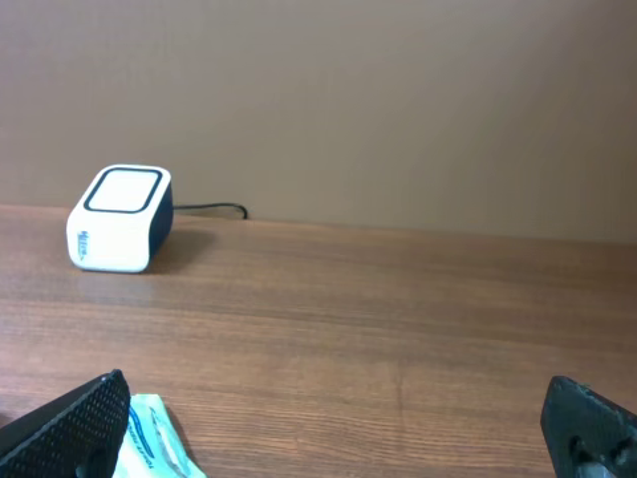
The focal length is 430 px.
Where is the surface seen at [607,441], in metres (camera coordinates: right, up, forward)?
(0.049, -0.035, 0.071)

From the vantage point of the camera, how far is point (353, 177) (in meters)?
0.614

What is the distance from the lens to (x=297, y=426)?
31.2 cm

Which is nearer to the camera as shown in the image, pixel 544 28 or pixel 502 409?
pixel 502 409

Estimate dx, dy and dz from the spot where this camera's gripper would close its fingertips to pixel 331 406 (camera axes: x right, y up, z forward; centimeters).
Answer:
(0.6, -9.4, 23.5)

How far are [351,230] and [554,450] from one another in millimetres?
542

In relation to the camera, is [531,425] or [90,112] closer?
[531,425]

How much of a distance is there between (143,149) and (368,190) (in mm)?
320

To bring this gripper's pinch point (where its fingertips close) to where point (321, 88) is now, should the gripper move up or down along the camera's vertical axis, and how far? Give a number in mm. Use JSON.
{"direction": "up", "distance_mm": 232}

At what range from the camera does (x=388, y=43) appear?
536 millimetres

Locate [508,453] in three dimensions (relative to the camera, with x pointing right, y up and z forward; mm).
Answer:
(135, -152, 298)

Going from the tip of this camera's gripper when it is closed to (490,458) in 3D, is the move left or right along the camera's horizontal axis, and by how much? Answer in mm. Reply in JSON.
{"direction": "right", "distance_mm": 116}

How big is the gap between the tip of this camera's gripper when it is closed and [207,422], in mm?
252

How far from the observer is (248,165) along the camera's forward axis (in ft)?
2.012

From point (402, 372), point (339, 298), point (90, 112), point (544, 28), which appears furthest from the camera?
point (90, 112)

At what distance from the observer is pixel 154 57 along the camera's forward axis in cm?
55.5

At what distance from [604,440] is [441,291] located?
42.7 centimetres

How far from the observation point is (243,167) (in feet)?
2.019

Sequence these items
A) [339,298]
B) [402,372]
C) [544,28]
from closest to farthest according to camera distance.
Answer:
[402,372], [339,298], [544,28]

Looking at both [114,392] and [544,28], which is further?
[544,28]

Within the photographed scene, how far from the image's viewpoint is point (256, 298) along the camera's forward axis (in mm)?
459

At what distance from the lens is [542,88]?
55.0 centimetres

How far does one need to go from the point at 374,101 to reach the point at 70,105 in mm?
407

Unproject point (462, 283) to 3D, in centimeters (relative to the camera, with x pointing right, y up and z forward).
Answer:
(17.3, -5.3, 50.9)

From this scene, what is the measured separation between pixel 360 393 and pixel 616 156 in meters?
0.513

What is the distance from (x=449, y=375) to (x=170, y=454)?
0.751ft

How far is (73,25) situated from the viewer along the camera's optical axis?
542mm
